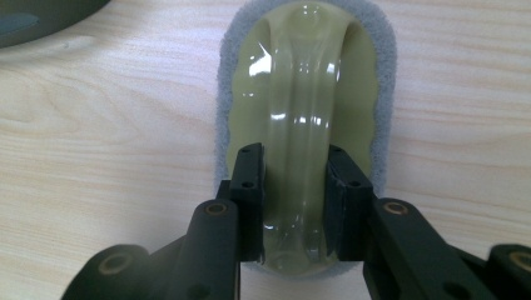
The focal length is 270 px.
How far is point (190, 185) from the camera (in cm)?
15.8
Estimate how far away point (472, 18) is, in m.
0.130
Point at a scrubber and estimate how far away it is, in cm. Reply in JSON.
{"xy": [308, 64], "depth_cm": 9.2}
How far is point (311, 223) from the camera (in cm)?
9.4
